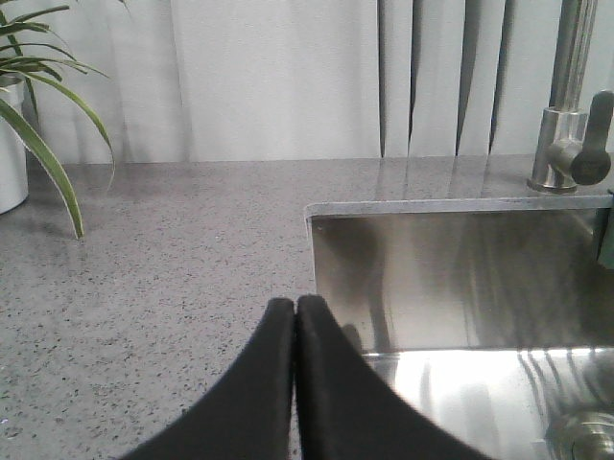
(1) What's the depth of the point at (153, 259) in this frame? (in inches)
Solution: 16.0 inches
(2) What's the depth of the point at (69, 253) in this frame? (in inches)
Solution: 16.6 inches
(3) What's the depth of the point at (408, 361) in this frame? (in inches)
Solution: 22.7 inches
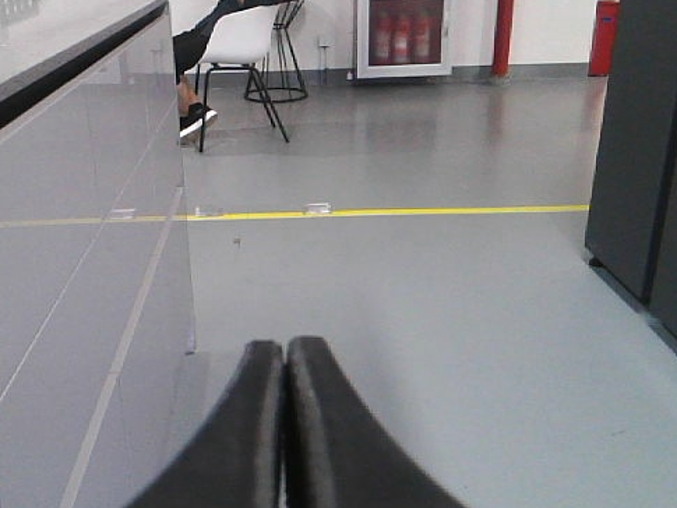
(4) What's the depth of the point at (439, 337) in this frame? (in inches)
Solution: 76.9 inches
(5) What's the depth of the point at (469, 187) in this frame? (in inches)
Solution: 121.4 inches
(6) What's the depth of the point at (529, 494) in this frame? (in inches)
Solution: 56.4 inches
